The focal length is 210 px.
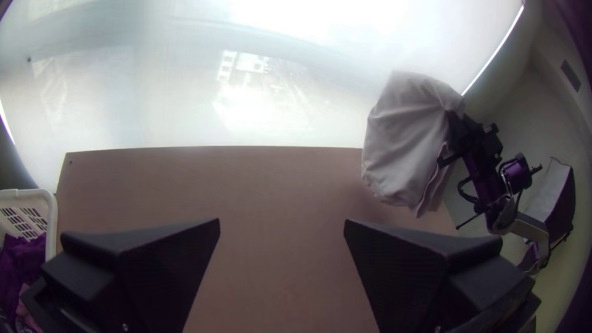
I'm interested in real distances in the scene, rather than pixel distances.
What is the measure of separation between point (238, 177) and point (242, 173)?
1.3 centimetres

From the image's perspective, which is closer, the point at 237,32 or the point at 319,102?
the point at 237,32

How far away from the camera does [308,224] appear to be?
41.6cm

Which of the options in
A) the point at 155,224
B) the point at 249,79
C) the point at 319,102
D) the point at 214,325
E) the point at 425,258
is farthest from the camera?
the point at 319,102

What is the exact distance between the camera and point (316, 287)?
34.0cm

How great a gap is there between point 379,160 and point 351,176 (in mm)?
146

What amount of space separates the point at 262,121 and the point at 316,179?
0.256 meters

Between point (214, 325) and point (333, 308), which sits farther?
point (333, 308)

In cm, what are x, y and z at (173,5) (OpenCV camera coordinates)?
(-21.4, -33.0, 28.6)

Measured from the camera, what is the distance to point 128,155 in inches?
13.65

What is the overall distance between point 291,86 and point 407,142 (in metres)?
0.347

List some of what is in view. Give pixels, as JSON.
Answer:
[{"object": "white basket", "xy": [51, 213]}]

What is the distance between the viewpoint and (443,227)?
0.612m

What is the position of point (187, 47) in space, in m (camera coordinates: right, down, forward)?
(-0.207, -0.272, 0.379)

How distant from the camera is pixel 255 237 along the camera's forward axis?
1.175 ft

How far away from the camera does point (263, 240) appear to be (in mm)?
361

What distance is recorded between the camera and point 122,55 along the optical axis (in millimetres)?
314

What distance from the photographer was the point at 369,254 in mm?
82
